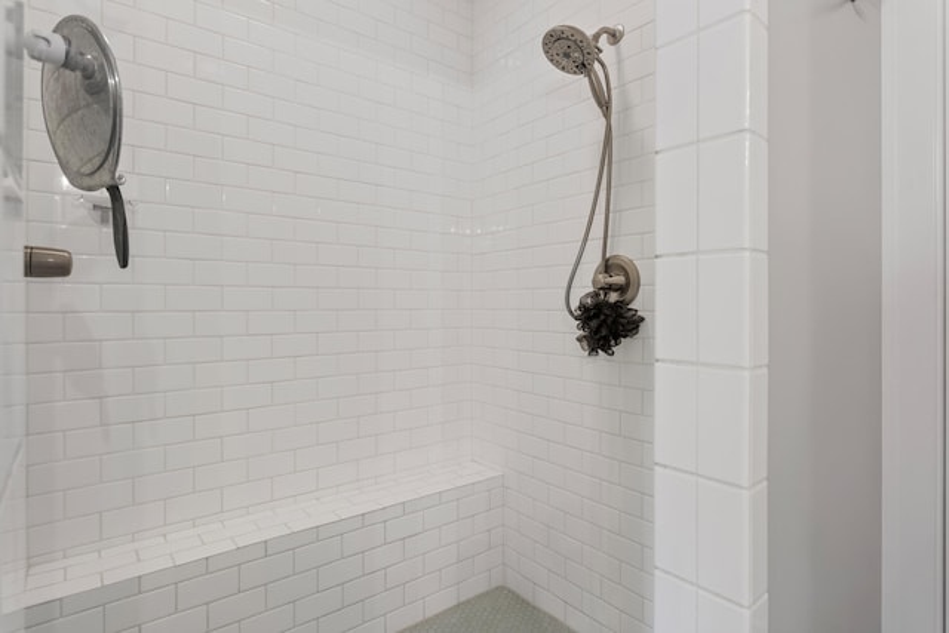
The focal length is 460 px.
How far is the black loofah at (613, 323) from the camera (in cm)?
138.9
